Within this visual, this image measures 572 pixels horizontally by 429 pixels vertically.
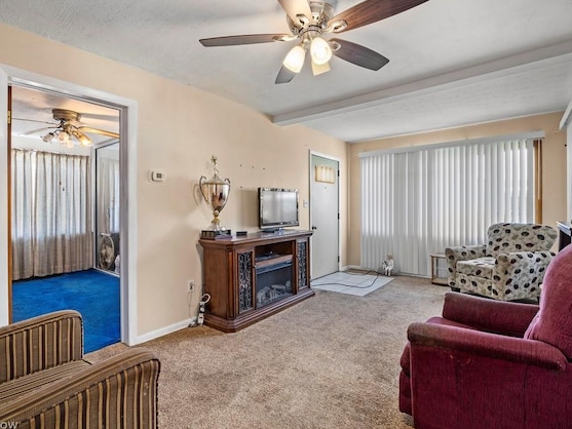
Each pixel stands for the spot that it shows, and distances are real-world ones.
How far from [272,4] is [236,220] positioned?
2.33 metres

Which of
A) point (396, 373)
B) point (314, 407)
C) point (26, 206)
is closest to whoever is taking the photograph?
point (314, 407)

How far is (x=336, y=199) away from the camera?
5611 millimetres

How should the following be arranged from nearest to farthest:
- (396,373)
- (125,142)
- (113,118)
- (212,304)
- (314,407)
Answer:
(314,407), (396,373), (125,142), (212,304), (113,118)

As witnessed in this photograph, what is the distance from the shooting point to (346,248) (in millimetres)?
5950

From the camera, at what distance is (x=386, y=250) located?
18.0 feet

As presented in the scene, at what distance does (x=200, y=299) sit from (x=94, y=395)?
7.58 feet

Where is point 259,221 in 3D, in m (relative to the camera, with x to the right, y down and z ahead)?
(-0.34, 0.08, 3.87)

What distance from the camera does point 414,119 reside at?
171 inches

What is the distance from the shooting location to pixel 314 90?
3262 mm

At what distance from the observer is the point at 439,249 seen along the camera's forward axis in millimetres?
4936

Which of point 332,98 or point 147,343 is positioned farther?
point 332,98

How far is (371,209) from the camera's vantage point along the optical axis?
5643 mm

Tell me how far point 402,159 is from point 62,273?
244 inches

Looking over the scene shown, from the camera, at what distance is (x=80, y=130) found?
14.4 ft

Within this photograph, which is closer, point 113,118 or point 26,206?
point 113,118

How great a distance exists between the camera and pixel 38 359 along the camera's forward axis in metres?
1.40

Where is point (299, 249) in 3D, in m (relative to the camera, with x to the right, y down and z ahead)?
(0.18, 0.46, 4.01)

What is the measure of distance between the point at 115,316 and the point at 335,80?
3420mm

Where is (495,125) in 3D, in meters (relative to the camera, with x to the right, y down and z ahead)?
(3.05, -1.29, 4.46)

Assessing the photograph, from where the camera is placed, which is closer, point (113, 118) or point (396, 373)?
point (396, 373)

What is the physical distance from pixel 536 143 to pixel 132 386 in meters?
5.21

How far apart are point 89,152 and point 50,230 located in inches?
60.8
